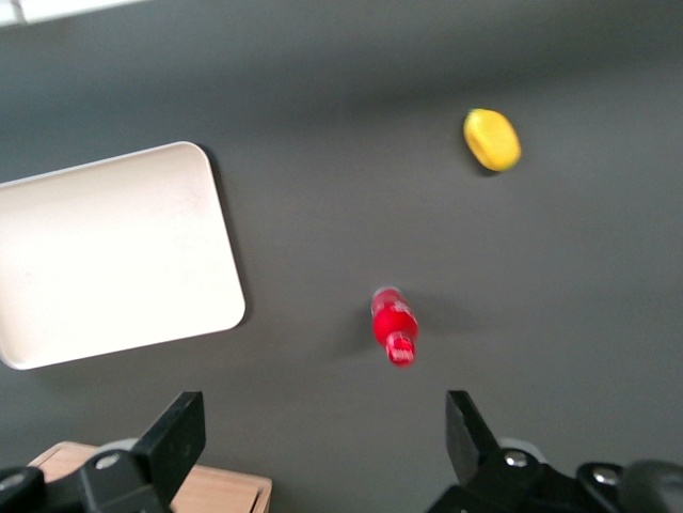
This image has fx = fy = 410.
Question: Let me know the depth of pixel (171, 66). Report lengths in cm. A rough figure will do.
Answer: 55 cm

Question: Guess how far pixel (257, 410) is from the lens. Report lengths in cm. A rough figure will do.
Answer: 60 cm

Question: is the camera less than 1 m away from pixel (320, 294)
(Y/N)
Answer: Y

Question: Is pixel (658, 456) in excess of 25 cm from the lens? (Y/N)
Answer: Y

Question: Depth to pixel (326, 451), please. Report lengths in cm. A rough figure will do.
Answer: 61 cm

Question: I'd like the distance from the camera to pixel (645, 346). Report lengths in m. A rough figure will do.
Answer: 0.58 m

